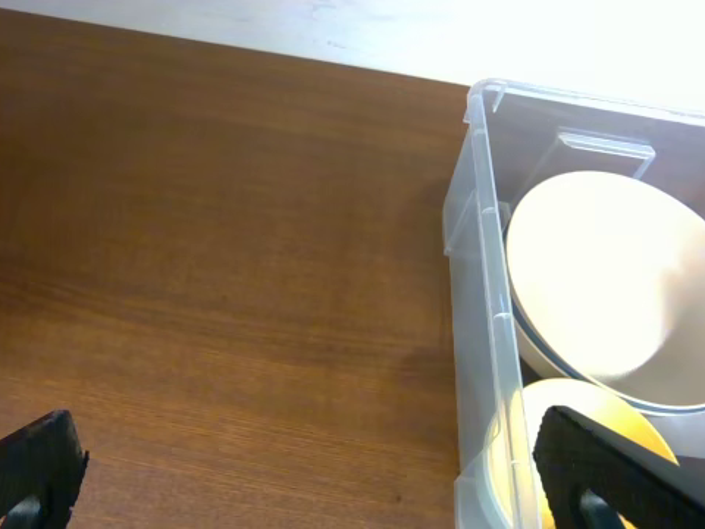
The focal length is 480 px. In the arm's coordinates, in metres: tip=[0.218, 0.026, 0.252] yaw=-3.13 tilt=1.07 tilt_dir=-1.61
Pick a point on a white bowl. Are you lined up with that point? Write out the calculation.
White bowl: at (638, 303)
Spot straight below the gripper: below the picture
Gap right in the picture ≈ 0.310 m
Gap up in the picture ≈ 0.188 m
Picture right, in the arm's axes = (cos(yaw), sin(yaw)) = (cos(-3.13), sin(-3.13)) = (-1.000, -0.012)
Picture up, in the arm's axes = (-sin(yaw), cos(yaw)) = (0.012, -1.000)
Move = gap right × picture right + gap up × picture up = 0.310 × (-1.000, -0.012) + 0.188 × (0.012, -1.000) = (-0.308, -0.192) m
Goal = tip + move = (0.218, 0.026) + (-0.308, -0.192) = (-0.090, -0.166) m
Distance to move = √((-0.308)² + (-0.192)²) = 0.363 m
Lined up (within 0.02 m)? 0.363 ≥ 0.02, so no
